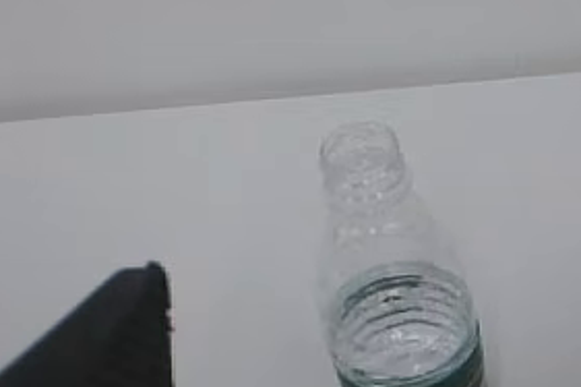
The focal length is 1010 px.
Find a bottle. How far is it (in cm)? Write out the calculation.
Position in the image: (395, 301)
Endpoints: (327, 334), (470, 293)
Size in the image = √((470 - 327)² + (334 - 293)²) = 149 px
Actual size ≈ 5.7 cm
Distance from the camera = focal length · actual size / size in the image = 1010 · 5.7 / 149 = 38.6 cm
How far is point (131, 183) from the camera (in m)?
0.627
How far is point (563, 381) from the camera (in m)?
0.467
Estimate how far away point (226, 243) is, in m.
0.572
